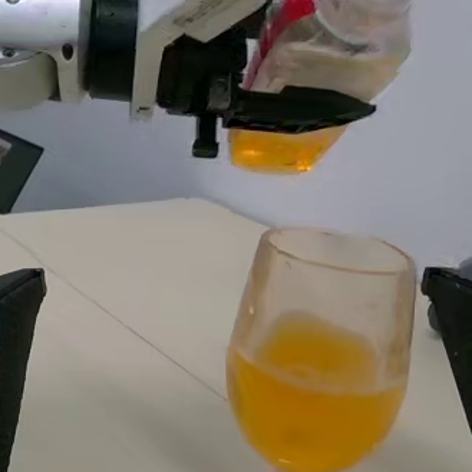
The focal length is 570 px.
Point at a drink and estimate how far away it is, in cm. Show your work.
Pixel: (314, 403)
Edges: (262, 343), (368, 453)
Apparent size = sqrt((368 - 262)^2 + (453 - 343)^2) = 153 px
Real size ≈ 5.2 cm
Distance = focal length * real size / apparent size = 570 * 5.2 / 153 = 19.4 cm
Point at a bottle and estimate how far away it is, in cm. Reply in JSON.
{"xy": [336, 35], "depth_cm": 21.6}
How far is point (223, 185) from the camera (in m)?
0.845
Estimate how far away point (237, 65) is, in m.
0.241
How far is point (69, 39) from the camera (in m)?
0.229
